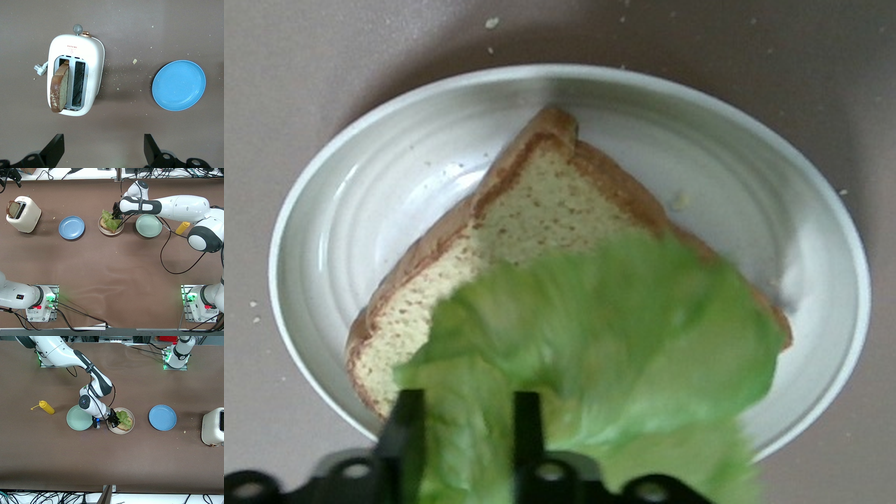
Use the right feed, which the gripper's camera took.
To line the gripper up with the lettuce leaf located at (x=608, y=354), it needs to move four centimetres right.
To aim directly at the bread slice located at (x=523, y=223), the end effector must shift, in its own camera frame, up.
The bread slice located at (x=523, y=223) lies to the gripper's right.
